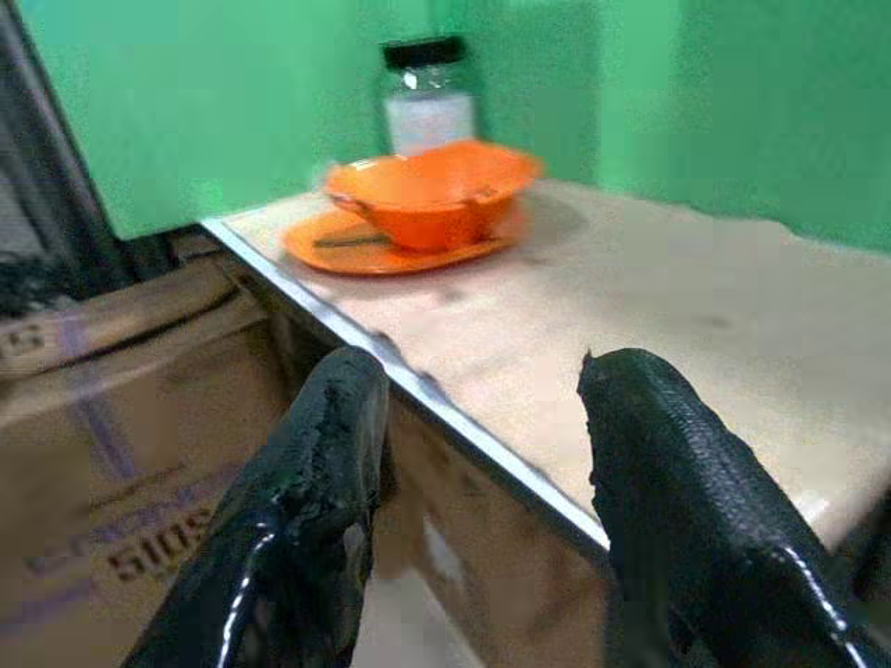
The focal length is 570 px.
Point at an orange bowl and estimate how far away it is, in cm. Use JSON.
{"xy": [460, 215], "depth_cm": 41.3}
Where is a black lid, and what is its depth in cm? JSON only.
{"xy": [394, 59], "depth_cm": 61.3}
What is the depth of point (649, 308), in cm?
35.3
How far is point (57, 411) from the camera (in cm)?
66.5
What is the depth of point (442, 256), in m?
0.43
